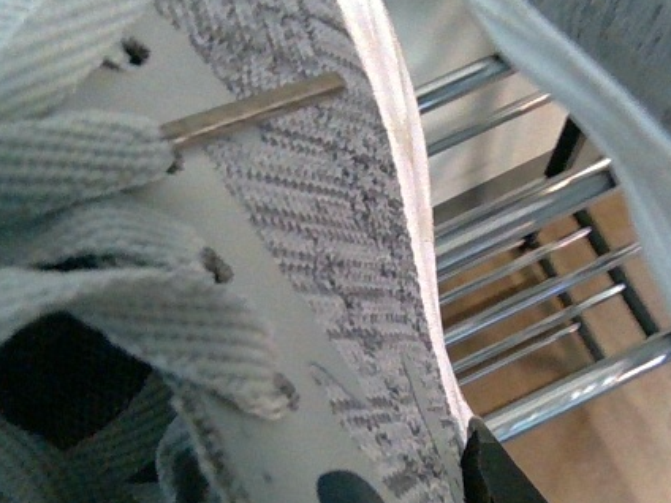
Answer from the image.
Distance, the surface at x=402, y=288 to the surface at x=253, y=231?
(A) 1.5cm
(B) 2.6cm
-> B
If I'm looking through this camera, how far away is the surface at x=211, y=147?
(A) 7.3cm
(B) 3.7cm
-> A
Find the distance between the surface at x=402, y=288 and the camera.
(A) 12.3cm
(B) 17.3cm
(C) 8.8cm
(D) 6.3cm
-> C
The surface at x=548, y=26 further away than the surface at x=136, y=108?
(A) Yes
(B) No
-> A
